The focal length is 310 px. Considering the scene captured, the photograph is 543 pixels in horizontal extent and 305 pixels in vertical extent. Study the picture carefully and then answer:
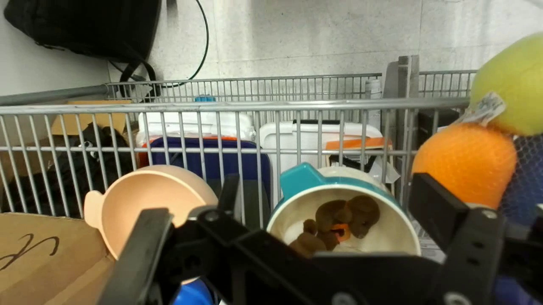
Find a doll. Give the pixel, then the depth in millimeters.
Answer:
(332, 215), 274 millimeters

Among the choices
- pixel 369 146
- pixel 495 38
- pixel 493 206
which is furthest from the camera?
pixel 495 38

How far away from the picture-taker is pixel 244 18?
95.6 cm

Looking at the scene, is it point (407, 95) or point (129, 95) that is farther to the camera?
point (129, 95)

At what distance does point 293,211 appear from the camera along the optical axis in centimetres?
27.6

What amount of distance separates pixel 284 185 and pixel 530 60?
0.186 metres

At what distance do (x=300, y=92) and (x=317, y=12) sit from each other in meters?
0.248

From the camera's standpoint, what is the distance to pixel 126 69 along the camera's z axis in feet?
3.149

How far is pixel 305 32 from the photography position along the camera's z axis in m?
0.936

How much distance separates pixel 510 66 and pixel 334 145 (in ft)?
1.575

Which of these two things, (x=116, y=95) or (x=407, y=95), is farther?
(x=116, y=95)

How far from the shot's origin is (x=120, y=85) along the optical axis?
3.186 feet

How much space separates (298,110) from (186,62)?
835 millimetres

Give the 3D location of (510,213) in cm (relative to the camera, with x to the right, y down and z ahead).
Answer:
(17.7, 4.5, 23.1)

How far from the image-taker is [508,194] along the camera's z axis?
0.227m

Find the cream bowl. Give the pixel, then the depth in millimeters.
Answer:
[394,228], 259 millimeters

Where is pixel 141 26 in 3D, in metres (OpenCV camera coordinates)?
(-0.377, -0.371, 0.912)

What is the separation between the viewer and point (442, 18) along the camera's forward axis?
86.4 cm

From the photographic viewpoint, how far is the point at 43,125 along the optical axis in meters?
0.772
